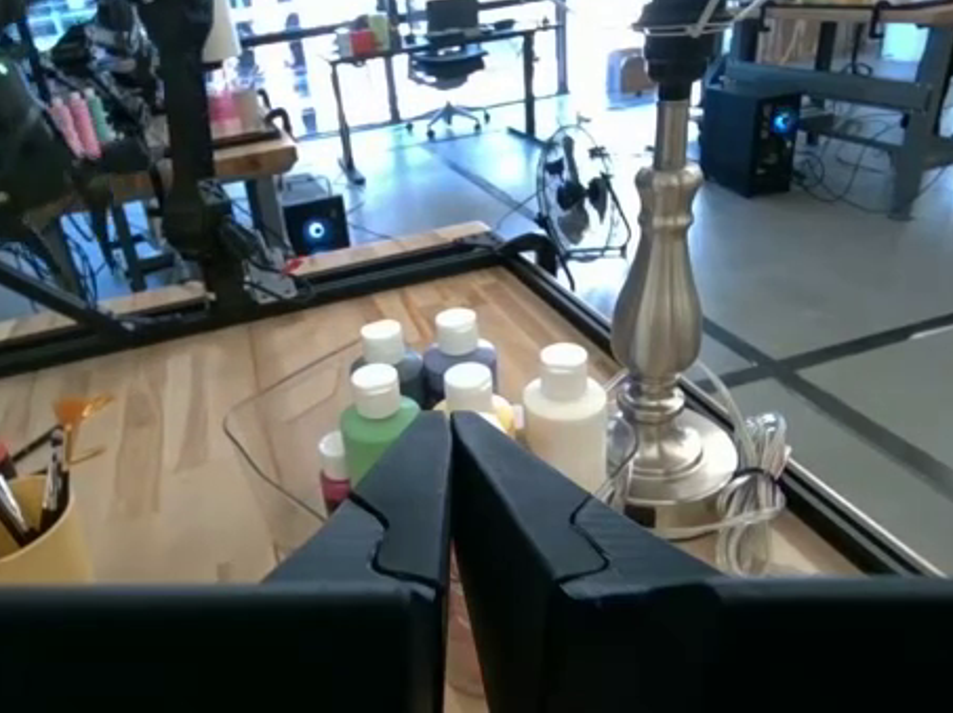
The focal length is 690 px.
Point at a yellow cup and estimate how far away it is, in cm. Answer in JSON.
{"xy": [51, 562], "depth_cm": 40.9}
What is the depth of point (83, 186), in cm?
61.4
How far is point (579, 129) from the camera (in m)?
2.665
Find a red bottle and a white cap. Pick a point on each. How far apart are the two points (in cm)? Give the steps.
Red bottle: at (331, 482), depth ≈ 45.7 cm
White cap: at (373, 377), depth ≈ 39.7 cm
Gap in the image plane ≈ 8.0 cm
Depth gap = 45.7 - 39.7 = 6.0 cm
Total distance = sqrt(gap in the image plane^2 + depth gap^2) = sqrt(8.0^2 + 6.0^2) = 10.0 cm
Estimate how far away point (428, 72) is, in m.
3.936
